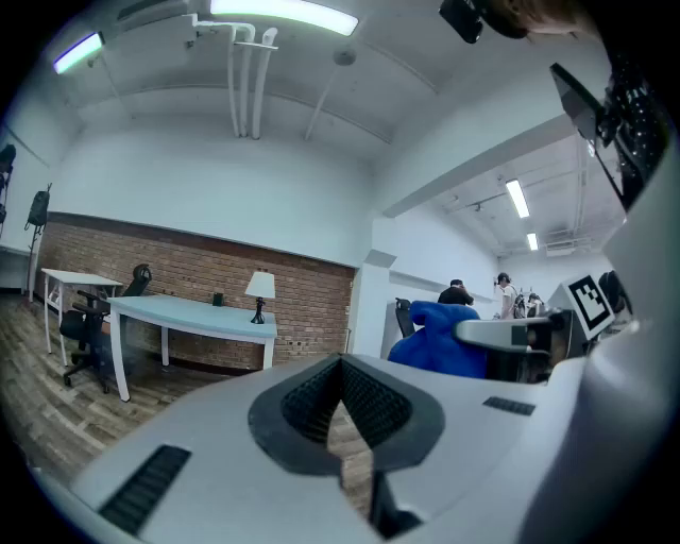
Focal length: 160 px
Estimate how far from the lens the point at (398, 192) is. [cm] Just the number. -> 171.2
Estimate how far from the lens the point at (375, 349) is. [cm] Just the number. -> 188.6
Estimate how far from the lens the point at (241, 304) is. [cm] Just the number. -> 153.2
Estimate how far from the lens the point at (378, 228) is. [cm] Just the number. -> 190.6
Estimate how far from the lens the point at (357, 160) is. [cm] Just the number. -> 221.1
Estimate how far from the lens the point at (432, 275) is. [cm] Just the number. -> 256.5
